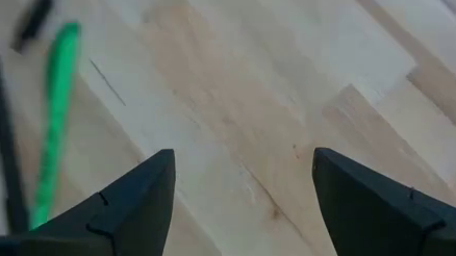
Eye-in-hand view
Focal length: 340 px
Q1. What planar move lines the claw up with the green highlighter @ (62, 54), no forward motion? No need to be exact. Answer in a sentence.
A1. Pointing the fingers straight at the green highlighter @ (62, 54) calls for a shift of 118 millimeters to the left and 11 millimeters up.

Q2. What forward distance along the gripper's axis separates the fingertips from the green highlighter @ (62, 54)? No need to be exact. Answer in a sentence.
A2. For the fingertips to be even with the green highlighter @ (62, 54), the arm must advance 131 millimeters.

